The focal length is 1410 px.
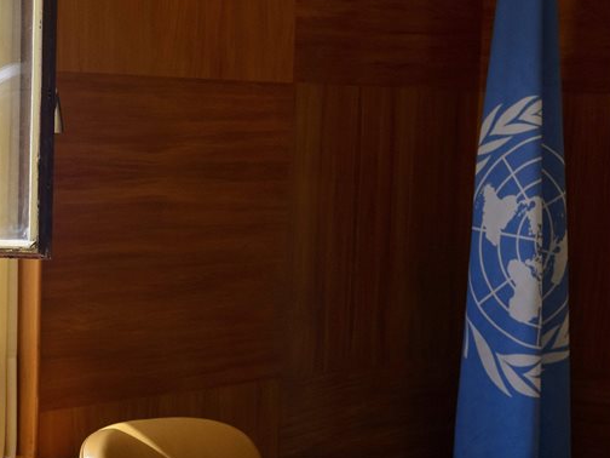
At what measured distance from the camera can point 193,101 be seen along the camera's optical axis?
10.5 ft

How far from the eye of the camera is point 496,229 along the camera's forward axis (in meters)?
3.67

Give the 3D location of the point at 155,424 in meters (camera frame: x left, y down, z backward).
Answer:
(0.31, 0.41, -2.94)

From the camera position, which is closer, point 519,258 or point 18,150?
point 18,150

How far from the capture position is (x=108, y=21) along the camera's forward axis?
3004mm

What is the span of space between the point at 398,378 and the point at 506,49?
3.07ft

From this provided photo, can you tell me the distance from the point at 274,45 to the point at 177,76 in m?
0.35

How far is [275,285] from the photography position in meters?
3.50

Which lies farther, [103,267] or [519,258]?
[519,258]

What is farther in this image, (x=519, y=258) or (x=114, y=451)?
(x=519, y=258)

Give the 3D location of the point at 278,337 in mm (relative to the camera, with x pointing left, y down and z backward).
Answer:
(65, 270, -3520)

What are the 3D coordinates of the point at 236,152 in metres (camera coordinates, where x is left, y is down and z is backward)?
(0.16, -0.18, -3.35)

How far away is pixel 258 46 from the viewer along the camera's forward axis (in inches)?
133

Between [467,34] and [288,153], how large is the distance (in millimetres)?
849

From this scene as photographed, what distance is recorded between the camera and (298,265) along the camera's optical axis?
11.7 ft

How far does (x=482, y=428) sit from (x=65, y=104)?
1450 millimetres

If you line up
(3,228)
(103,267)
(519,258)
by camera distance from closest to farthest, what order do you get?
(3,228) < (103,267) < (519,258)

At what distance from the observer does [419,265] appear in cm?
396

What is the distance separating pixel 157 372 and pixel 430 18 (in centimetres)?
136

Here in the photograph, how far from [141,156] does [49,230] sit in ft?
1.94

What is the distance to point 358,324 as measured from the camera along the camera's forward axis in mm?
3771

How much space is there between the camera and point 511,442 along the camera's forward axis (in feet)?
11.9

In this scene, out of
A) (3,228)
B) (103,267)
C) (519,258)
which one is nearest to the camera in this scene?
(3,228)
